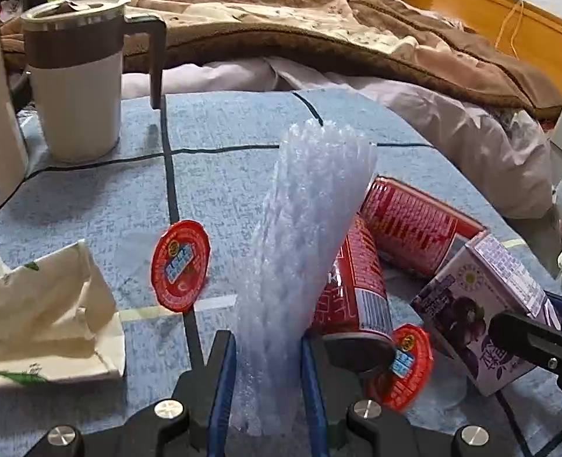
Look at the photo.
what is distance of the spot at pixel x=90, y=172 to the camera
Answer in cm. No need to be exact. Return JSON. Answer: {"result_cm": 26}
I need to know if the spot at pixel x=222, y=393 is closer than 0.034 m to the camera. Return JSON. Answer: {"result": false}
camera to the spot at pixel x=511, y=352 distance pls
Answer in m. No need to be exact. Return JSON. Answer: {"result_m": 0.13}
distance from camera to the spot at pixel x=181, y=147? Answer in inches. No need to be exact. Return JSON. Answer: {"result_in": 12}
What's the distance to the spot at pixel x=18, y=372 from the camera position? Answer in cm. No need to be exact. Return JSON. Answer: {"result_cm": 12}
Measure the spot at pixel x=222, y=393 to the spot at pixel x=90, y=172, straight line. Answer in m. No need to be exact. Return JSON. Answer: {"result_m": 0.24}
